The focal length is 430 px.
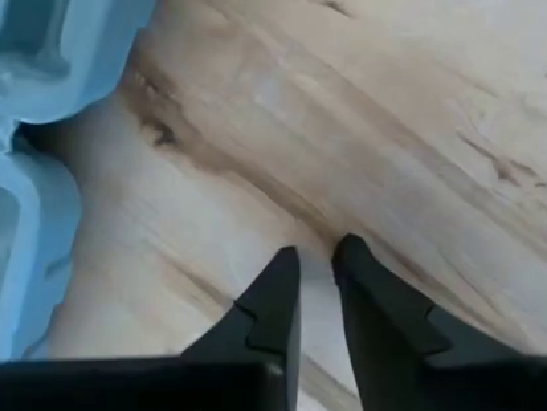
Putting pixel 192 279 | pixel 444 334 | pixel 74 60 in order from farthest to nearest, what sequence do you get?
pixel 192 279 > pixel 74 60 > pixel 444 334

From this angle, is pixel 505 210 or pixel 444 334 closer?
pixel 444 334

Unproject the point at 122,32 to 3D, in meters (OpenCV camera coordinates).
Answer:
(-0.032, -0.037, 0.092)

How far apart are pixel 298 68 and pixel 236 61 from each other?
0.01 m

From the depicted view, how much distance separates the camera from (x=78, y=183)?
0.12 m

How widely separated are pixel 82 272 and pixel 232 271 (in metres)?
0.04

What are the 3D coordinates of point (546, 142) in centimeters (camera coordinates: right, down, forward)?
(5.9, -1.3, 9.0)

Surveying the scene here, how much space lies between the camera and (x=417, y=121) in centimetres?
9.5

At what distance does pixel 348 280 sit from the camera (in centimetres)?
9.4

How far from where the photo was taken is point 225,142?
106mm

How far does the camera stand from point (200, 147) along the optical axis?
0.353 ft

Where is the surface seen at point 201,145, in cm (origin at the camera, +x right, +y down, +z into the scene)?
(-1.8, -1.5, 10.7)

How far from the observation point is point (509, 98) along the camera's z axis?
0.09 meters

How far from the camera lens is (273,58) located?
0.10m

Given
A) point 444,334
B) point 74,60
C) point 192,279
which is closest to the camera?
point 444,334

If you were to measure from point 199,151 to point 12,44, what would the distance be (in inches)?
1.82

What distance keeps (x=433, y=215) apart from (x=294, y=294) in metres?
0.04

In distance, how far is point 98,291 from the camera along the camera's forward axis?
122mm

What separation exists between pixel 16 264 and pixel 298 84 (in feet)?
0.26

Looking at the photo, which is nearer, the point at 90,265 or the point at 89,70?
the point at 89,70

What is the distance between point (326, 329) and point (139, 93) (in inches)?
3.00

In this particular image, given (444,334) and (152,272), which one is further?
(152,272)

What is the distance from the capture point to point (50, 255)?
106mm
